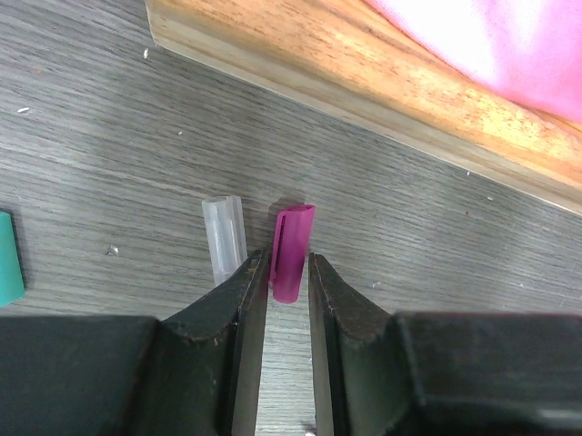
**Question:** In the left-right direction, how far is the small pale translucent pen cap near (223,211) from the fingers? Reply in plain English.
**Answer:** Should be 2 cm to the left.

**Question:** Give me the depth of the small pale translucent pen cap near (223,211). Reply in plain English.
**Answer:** I'd estimate 13 cm.

